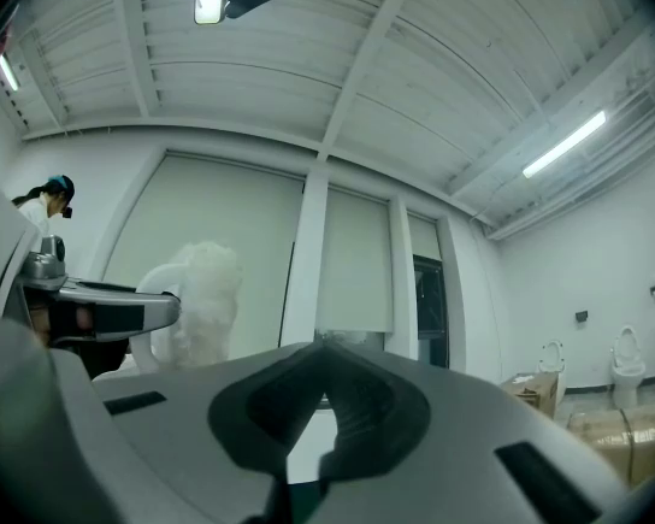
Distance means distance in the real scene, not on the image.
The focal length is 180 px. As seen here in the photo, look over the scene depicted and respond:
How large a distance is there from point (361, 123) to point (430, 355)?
8.648 ft

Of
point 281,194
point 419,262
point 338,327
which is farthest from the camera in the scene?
point 419,262

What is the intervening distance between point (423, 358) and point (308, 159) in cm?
252.4

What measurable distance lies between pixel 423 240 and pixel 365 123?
4.931 ft

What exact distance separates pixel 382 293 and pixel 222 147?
2.082 m

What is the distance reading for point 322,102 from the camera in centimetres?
127.6

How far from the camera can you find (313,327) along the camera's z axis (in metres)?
1.221

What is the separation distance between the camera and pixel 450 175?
1860 millimetres

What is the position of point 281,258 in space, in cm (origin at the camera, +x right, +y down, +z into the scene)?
(-37.9, -2.8, 145.1)

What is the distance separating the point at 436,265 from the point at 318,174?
1.791 meters

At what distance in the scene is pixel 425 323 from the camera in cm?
187.8

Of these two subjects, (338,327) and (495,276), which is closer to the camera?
(338,327)

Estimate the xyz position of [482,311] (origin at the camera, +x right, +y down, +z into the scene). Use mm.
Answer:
(1934, 636, 1831)

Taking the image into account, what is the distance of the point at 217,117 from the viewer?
124.1cm

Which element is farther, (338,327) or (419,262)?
(419,262)

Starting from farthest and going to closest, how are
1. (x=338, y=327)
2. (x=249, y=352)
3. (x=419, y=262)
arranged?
(x=419, y=262) → (x=338, y=327) → (x=249, y=352)

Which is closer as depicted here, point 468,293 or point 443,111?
point 443,111

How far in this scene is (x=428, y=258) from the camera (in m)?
2.042

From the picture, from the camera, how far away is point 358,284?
160.6cm

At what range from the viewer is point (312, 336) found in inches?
47.09

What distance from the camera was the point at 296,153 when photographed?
5.279 feet

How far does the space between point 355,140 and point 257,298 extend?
1.757 metres

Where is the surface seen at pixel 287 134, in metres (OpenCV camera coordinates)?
(-0.370, -1.163, 1.415)
